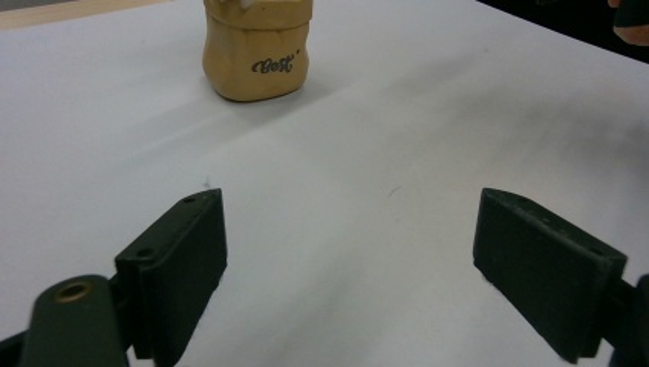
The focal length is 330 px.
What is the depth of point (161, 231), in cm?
7.4
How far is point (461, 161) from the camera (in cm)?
25.0
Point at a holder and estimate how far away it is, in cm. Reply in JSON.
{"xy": [254, 51], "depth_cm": 23.1}
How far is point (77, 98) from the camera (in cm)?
24.1
